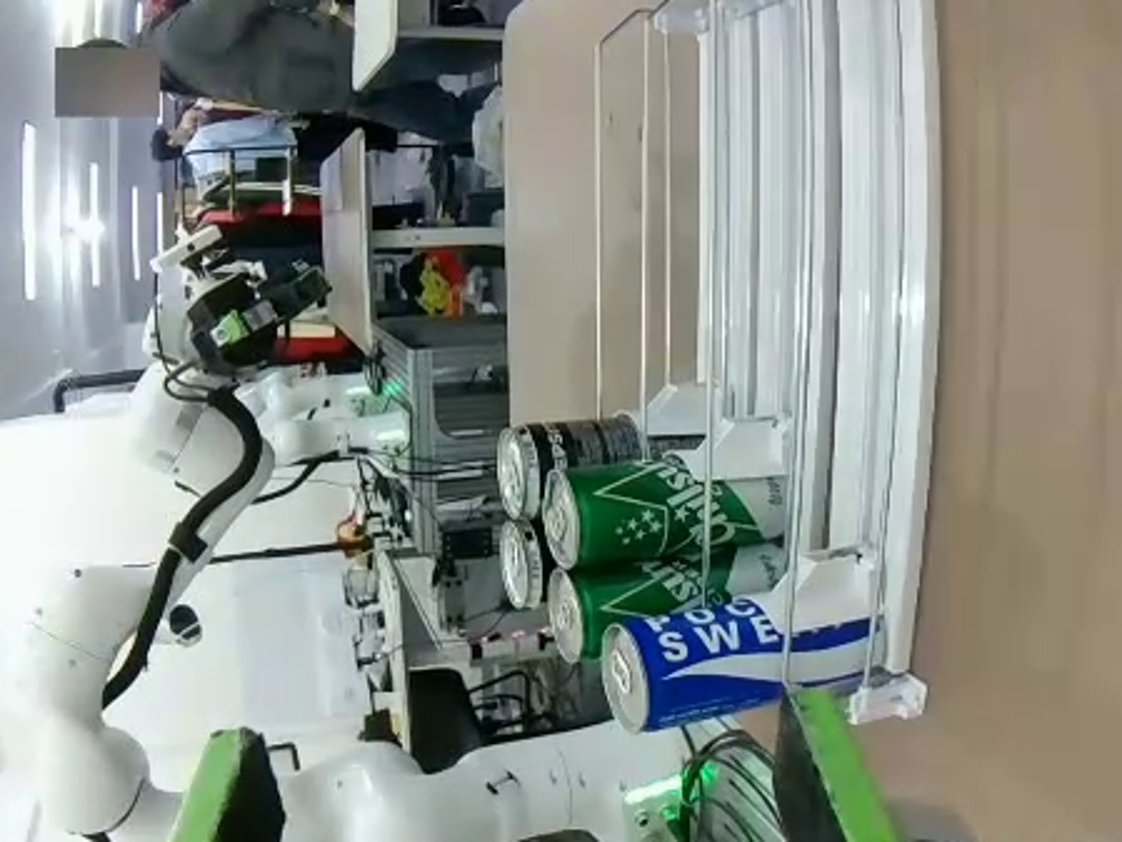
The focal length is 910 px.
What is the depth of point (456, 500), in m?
2.871
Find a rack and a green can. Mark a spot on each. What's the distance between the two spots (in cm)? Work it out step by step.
Rack: pixel (775, 213), depth: about 48.3 cm
Green can: pixel (643, 508), depth: about 46.2 cm
Difference in the image plane: about 18.1 cm
Depth difference = 48.3 - 46.2 = 2.1 cm
Distance = sqrt(difference in the image plane^2 + depth difference^2) = sqrt(18.1^2 + 2.1^2) = 18.2 cm
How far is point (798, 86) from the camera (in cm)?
44.5
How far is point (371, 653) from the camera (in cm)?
270.5
